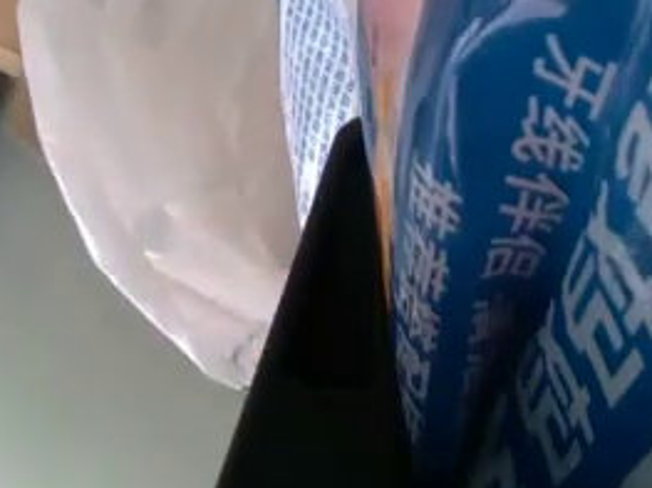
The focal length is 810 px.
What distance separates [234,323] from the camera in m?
0.319

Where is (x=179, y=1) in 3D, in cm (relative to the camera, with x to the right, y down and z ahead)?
(-7.4, -12.6, 41.2)

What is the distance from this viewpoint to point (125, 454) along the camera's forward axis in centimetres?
161.3

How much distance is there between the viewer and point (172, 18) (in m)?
0.411

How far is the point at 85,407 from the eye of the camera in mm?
1704

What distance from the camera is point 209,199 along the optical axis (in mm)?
395

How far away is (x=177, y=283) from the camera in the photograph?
0.332 m

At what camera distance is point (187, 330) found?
307 millimetres

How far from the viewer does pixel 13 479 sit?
1.769 meters

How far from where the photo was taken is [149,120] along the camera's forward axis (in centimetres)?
38.3
